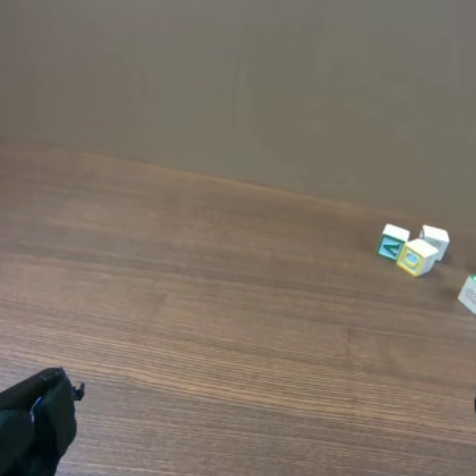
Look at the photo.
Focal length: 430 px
(1) What's the straight-line gap from fingertip to the ball-marked cube at (418, 255)? No need to be exact.
Solution: about 417 millimeters
